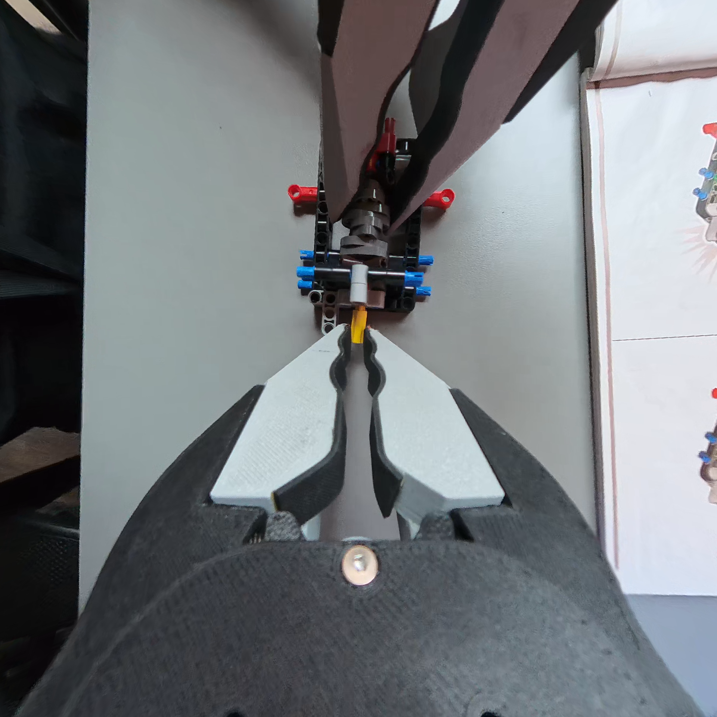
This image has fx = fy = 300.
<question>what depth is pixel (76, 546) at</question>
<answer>20.8 cm</answer>
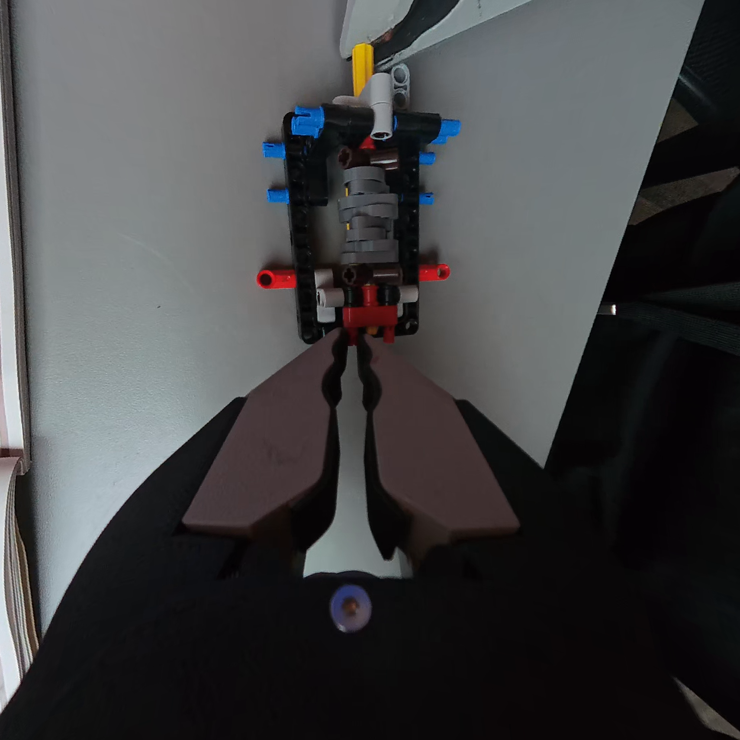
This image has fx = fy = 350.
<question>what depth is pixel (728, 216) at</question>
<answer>21.6 cm</answer>
